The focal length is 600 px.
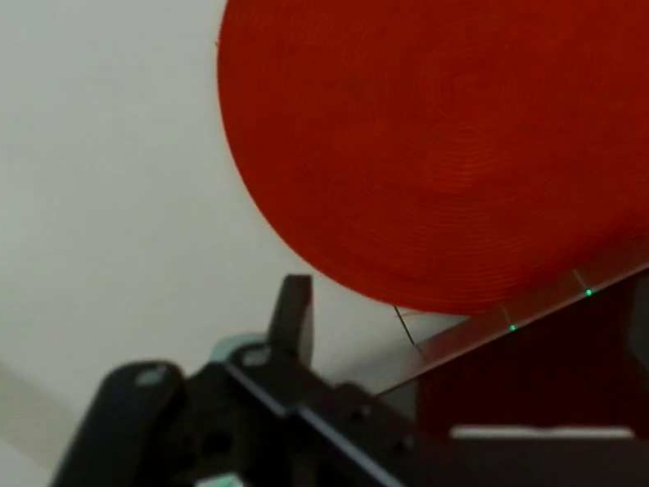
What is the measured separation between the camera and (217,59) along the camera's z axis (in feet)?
1.437

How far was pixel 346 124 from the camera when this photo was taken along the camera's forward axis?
1.459ft

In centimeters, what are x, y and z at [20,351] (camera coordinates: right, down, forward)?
(-26.0, 9.3, 53.7)

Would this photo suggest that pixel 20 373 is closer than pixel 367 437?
No

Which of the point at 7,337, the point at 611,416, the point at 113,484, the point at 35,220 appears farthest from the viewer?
the point at 7,337

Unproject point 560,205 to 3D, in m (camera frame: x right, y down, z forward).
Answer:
(0.183, -0.029, 0.455)

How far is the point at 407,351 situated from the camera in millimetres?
487

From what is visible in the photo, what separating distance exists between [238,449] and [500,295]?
399 millimetres

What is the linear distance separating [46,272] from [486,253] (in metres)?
0.359

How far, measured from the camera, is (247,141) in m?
0.454

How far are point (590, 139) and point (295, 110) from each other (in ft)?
0.727

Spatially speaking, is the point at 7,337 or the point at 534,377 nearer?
the point at 534,377

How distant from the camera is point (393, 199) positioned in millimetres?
461

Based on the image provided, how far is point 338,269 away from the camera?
48.3 centimetres

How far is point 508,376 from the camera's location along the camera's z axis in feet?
1.363

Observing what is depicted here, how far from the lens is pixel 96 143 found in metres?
0.468

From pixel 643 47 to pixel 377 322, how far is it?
290 mm

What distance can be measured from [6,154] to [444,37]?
343mm

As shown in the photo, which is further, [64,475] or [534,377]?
[534,377]

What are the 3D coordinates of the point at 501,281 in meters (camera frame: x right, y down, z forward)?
(0.144, 0.031, 0.479)

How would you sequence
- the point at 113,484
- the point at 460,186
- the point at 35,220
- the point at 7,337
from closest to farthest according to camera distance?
the point at 113,484 → the point at 460,186 → the point at 35,220 → the point at 7,337

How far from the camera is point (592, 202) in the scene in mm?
452

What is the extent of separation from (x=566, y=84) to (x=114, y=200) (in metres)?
0.355
